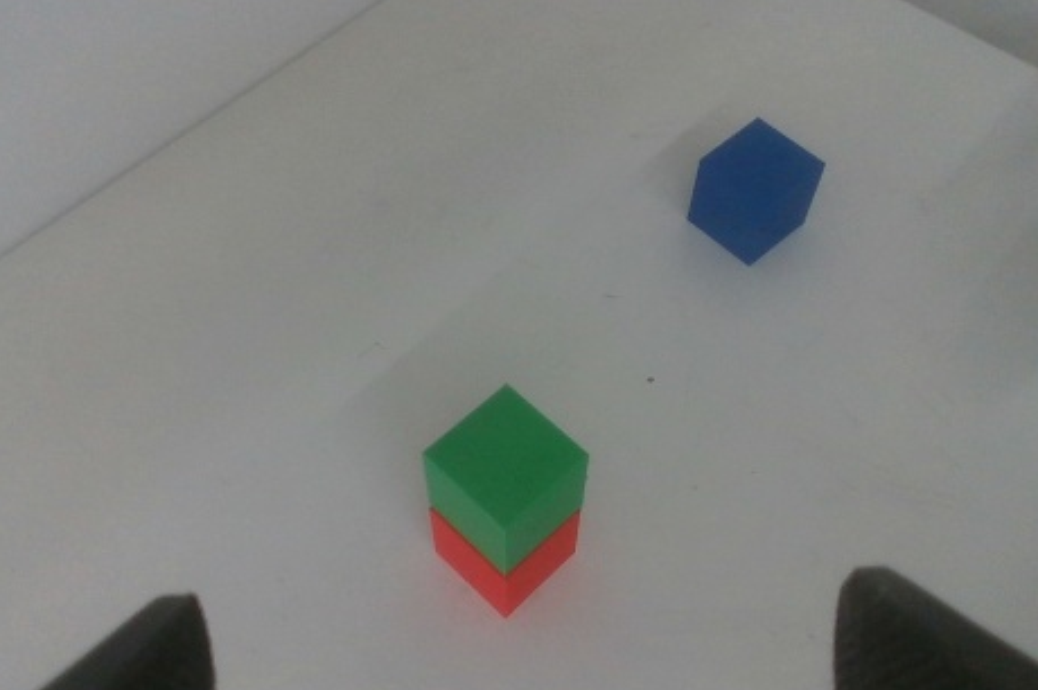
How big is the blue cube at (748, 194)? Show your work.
Real size: about 6.8 cm
Opposite edges: (717, 239), (788, 140)
Size in the image = sqrt((788 - 717)^2 + (239 - 140)^2) = 122 px
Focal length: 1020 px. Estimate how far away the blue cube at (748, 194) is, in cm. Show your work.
Depth = focal length * real size / size in the image = 1020 * 6.8 / 122 = 56.9 cm
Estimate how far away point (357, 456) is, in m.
0.551
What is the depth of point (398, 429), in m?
0.560
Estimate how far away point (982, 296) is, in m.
0.597
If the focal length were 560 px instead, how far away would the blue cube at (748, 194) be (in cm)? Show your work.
Depth = focal length * real size / size in the image = 560 * 6.8 / 122 = 31.2 cm
